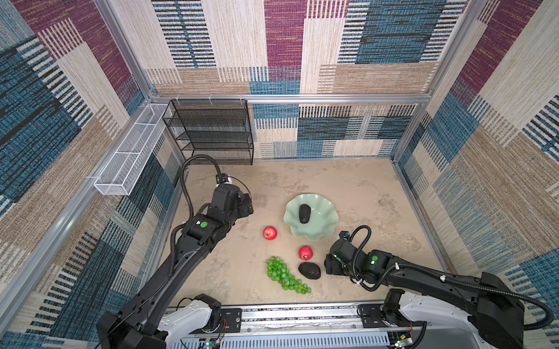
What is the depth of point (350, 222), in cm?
99.0
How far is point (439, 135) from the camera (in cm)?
92.7
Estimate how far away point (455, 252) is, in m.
0.862
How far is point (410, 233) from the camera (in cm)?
94.5
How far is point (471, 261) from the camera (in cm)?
78.2
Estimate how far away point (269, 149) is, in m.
1.226
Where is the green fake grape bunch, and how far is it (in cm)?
(277, 270), 81.3 cm
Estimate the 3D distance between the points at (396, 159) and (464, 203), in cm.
49.0
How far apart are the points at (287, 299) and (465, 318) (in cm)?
50.8
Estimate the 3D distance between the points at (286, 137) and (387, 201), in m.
0.592
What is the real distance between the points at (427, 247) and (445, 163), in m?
0.354
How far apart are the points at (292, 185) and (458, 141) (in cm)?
69.7
